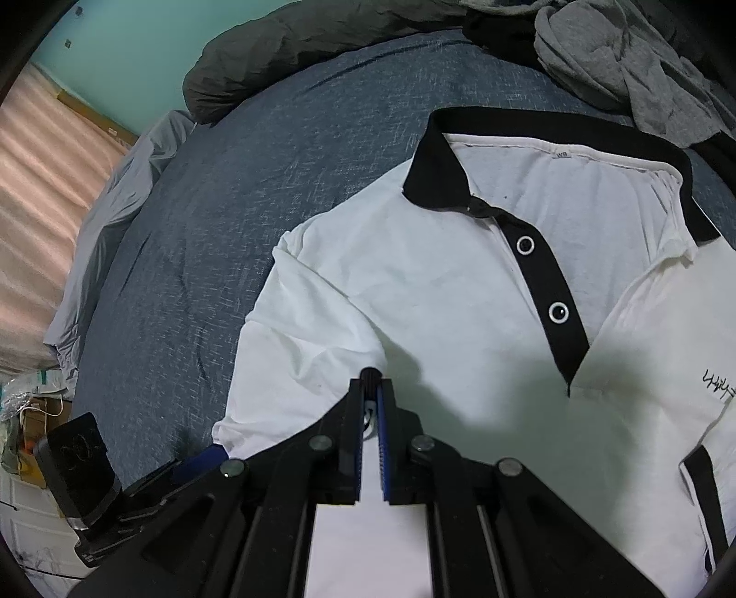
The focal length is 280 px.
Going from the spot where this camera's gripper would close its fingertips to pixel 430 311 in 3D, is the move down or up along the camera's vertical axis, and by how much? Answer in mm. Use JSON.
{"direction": "up", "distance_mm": 39}

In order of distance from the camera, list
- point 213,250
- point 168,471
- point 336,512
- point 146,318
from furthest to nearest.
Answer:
point 146,318 → point 213,250 → point 168,471 → point 336,512

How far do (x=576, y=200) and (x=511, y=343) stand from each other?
0.112m

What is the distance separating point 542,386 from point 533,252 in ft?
0.249

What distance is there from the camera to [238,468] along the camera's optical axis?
0.063 metres

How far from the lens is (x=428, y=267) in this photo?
0.564ft

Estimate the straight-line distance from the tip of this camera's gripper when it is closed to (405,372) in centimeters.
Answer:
3.1

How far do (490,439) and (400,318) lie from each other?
0.085 meters

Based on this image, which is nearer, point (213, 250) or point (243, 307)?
point (243, 307)

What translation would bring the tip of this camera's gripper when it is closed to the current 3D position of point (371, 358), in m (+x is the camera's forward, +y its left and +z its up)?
(0.023, -0.001, 0.014)

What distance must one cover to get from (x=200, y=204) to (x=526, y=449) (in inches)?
20.97

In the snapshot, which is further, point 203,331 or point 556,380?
point 203,331

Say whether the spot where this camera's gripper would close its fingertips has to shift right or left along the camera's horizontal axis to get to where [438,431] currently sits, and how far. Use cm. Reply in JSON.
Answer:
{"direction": "right", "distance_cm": 3.5}

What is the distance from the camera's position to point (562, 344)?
0.121m

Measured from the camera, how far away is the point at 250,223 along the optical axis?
291 mm

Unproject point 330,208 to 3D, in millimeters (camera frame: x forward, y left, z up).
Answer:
(242, 34, 97)

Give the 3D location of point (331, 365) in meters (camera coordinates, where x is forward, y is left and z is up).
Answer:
(0.162, 0.021, -0.029)

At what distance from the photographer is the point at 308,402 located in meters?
0.164

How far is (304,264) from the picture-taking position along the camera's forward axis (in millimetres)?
206

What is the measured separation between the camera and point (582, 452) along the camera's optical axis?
0.323 feet

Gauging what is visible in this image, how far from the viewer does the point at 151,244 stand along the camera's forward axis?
47.3cm

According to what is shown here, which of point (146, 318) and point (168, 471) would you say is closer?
point (168, 471)

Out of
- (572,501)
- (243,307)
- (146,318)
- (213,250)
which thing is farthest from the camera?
(146,318)

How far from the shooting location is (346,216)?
0.693ft

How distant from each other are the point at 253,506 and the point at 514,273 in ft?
0.541

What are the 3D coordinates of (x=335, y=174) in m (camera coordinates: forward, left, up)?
(0.259, 0.032, 0.142)

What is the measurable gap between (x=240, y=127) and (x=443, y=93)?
462mm
